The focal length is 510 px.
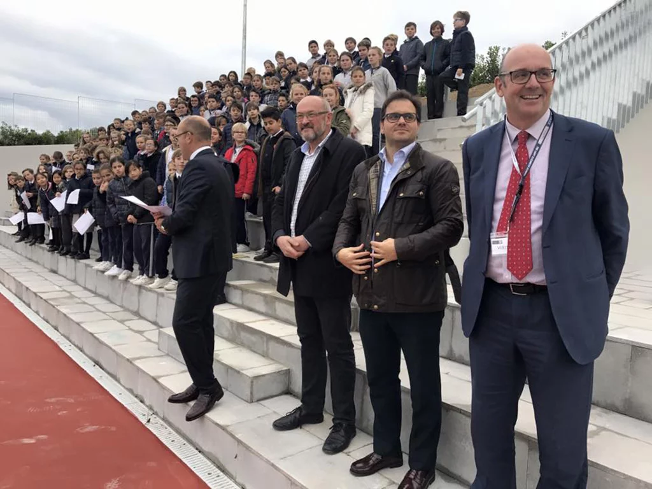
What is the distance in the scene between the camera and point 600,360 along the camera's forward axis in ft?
8.16

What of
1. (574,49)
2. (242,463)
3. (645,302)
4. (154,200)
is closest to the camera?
(242,463)

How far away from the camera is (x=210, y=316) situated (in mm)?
3371

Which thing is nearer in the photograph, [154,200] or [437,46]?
[154,200]

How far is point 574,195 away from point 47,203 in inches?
371

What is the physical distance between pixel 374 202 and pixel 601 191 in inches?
39.6

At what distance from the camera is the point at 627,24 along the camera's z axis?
5258 millimetres

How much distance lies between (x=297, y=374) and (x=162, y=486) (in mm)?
1070

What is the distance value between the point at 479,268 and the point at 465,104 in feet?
19.8

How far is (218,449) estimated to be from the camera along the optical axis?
305 centimetres

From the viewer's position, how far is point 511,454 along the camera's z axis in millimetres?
1842

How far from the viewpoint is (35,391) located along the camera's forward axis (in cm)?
412

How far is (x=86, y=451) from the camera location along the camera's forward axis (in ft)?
10.3

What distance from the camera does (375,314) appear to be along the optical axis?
236 cm

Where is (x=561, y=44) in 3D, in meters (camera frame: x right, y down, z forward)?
(2.11, -1.79, 4.55)

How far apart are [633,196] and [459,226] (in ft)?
12.2

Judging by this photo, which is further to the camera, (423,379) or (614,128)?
(614,128)

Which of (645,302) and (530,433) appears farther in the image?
(645,302)

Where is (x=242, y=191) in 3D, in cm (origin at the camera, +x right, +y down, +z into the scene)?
(-97, -61, 593)

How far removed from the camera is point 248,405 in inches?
131

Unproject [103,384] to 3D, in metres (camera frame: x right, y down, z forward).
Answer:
(-1.89, 1.19, 4.32)

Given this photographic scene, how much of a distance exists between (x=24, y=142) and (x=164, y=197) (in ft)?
65.3

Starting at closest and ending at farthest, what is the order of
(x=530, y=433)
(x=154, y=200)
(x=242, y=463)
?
(x=530, y=433)
(x=242, y=463)
(x=154, y=200)
